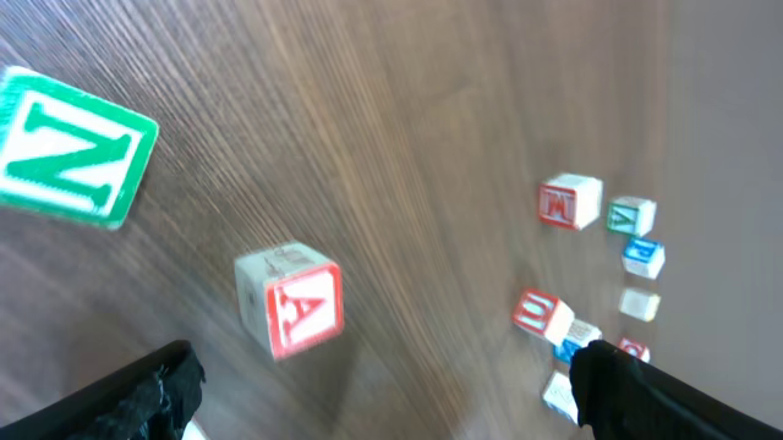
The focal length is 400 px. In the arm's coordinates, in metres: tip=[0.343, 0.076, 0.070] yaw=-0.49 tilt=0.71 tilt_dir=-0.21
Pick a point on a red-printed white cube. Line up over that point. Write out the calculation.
Red-printed white cube: pixel (542, 315)
Where the gripper would land: (286, 284)
Error right in the picture ≈ 0.204 m
Error up in the picture ≈ -0.089 m
Picture right, in the arm's axes = (cos(yaw), sin(yaw)) = (cos(-0.49), sin(-0.49)) = (0.882, -0.471)
Picture up, in the arm's axes = (-sin(yaw), cos(yaw)) = (0.471, 0.882)
Move = error right × picture right + error up × picture up = 0.204 × (0.882, -0.471) + (-0.089) × (0.471, 0.882) = (0.138, -0.175) m
Target = tip + move = (0.343, 0.076) + (0.138, -0.175) = (0.481, -0.099) m
Length of the move = √(0.138² + (-0.175)²) = 0.223 m
Lined up before moving (within 0.02 m)? 0.223 ≥ 0.02, so no
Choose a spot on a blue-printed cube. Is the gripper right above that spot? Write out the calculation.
Blue-printed cube: pixel (642, 256)
Where the gripper would land: (286, 284)
Error right in the picture ≈ 0.415 m
Error up in the picture ≈ -0.092 m, after correcting for the viewing angle (in raw pixels, the point is above the landing spot)
Picture right, in the arm's axes = (cos(yaw), sin(yaw)) = (cos(-0.49), sin(-0.49)) = (0.882, -0.471)
Picture up, in the arm's axes = (-sin(yaw), cos(yaw)) = (0.471, 0.882)
Move = error right × picture right + error up × picture up = 0.415 × (0.882, -0.471) + (-0.092) × (0.471, 0.882) = (0.323, -0.277) m
Target = tip + move = (0.343, 0.076) + (0.323, -0.277) = (0.666, -0.201) m
Length of the move = √(0.323² + (-0.277)²) = 0.426 m
Lined up (within 0.02 m)? 0.426 ≥ 0.02, so no
